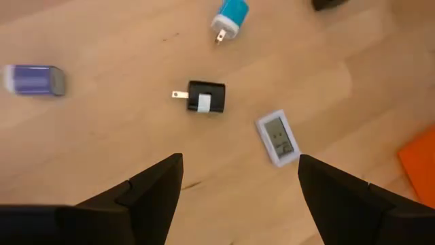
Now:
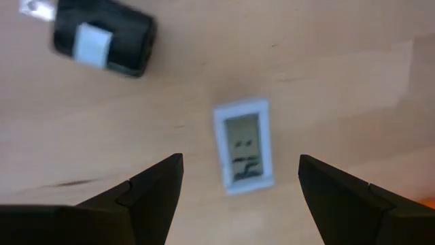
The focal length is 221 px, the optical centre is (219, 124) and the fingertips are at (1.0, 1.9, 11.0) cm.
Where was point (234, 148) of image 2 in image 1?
[273, 139]
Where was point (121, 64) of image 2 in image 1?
[215, 109]
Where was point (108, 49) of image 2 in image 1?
[210, 103]
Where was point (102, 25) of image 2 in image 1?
[207, 92]
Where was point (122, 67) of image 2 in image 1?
[216, 110]
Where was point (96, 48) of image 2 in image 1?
[206, 104]
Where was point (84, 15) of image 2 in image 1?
[198, 90]
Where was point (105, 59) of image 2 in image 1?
[209, 108]
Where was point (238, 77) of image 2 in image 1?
[264, 101]
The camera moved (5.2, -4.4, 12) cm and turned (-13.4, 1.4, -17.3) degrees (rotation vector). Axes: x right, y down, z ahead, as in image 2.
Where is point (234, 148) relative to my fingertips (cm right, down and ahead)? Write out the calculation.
In image 1: (273, 139)
Lens distortion: small
Corrected for the turn = (273, 139) rotated by (13.4, -1.4, 17.3) degrees = (268, 102)
Disparity in y = 102 - 148 = -46 px
Pixels from centre = 102 - 124 = -22 px
Depth = (focal length * move down - pixels from centre * move ahead) / disparity = (221 * (-4.4) - (-22) * 12) / (-46) = (-972.4 - (-264)) / (-46) = -708.4 / (-46) = 15.4 cm
Right of the camera = (x - centre x) * depth / focal length = (234 - 219) * 15.4 / 221 = 1.0 cm
Down from the camera = (y - centre y) * depth / focal length = (148 - 124) * 15.4 / 221 = 1.7 cm
Offset = (right, down, depth) - fingertips = (1.0, 1.7, 15.4) - (1.0, 1.9, 11.0) = (0.0, -0.2, 4.4) cm
Would closing now pinch that exact spot? no
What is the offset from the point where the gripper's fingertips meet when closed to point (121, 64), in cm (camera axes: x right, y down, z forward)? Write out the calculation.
In image 1: (215, 109)
Lens distortion: small
Corrected for the turn = (215, 109) rotated by (13.4, -1.4, 17.3) degrees = (222, 55)
Disparity in x = 222 - 121 = 101 px
Pixels from centre = 222 - 219 = 3 px
Depth = (focal length * move right - pixels from centre * move ahead) / disparity = (221 * 5.2 - 3 * 12) / 101 = (1149.2 - 36) / 101 = 1113.2 / 101 = 11.0 cm
Right of the camera = (x - centre x) * depth / focal length = (121 - 219) * 11.0 / 221 = -4.9 cm
Down from the camera = (y - centre y) * depth / focal length = (64 - 124) * 11.0 / 221 = -3.0 cm
Offset = (right, down, depth) - fingertips = (-4.9, -3.0, 11.0) - (1.0, 1.9, 11.0) = (-5.9, -4.9, 0.0) cm
Would closing now pinch that exact spot? no
